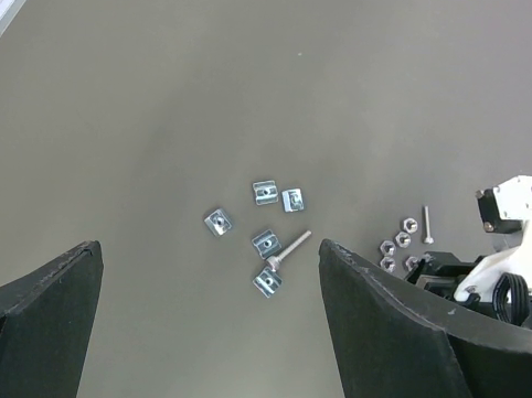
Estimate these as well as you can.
Q1. With x increasing rightward in the image, would sorting the list [the nut at [389, 249], the longer screw at [273, 261]] by descending x leave it unchanged?
A1. Yes.

Q2. In the camera view, does sliding the longer screw at [273, 261] toward the nut at [389, 249] mean moving it right or left?
A2. Right.

